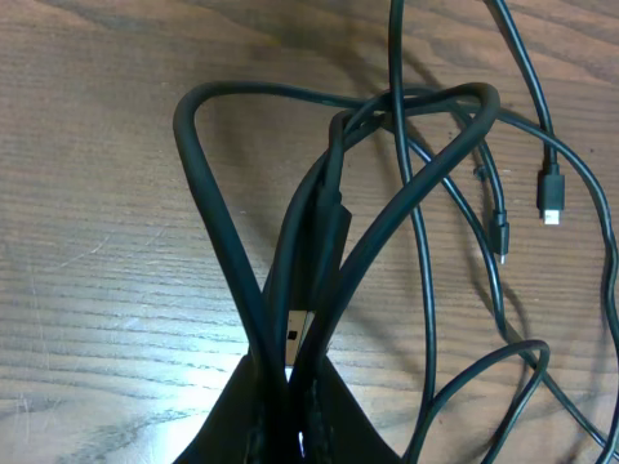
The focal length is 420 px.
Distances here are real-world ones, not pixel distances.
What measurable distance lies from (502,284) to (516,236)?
2.8 centimetres

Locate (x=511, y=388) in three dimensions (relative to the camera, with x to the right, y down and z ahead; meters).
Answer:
(0.115, 0.090, 0.245)

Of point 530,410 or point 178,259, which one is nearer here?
point 178,259

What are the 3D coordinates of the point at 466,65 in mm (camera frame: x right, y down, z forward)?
(82, -88, 225)

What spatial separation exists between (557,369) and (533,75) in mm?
167

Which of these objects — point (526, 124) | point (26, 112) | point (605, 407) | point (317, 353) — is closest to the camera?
point (317, 353)

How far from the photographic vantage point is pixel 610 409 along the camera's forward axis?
260 millimetres

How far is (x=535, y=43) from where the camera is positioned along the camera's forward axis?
0.232m

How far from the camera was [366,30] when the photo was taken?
0.700 feet

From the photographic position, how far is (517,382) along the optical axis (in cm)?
24.6

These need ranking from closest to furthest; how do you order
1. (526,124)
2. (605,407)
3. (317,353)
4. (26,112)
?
(317,353) < (26,112) < (526,124) < (605,407)

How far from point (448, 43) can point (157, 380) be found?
229mm

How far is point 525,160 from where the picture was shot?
0.774ft

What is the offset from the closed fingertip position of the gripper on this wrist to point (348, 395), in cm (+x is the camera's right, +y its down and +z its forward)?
(1.4, -0.5, -2.0)

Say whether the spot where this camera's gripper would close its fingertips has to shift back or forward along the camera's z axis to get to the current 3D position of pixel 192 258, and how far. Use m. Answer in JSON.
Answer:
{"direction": "forward", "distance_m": 0.110}

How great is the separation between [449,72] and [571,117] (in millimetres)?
77

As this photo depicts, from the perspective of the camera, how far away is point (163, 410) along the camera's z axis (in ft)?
0.683

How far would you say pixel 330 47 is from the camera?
0.210 m

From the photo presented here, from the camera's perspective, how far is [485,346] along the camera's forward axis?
0.787 ft

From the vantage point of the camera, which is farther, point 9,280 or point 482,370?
point 482,370

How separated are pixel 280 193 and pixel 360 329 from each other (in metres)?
0.083

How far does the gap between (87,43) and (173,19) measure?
4.2 centimetres

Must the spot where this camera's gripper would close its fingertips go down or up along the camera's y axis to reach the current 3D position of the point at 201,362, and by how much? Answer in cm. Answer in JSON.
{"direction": "down", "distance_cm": 3.3}

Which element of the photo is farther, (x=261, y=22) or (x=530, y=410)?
(x=530, y=410)

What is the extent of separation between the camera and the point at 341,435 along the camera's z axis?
6.2 cm

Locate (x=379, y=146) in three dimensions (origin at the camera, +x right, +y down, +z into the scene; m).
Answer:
(0.036, -0.044, 0.219)

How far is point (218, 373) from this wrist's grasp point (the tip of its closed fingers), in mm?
130
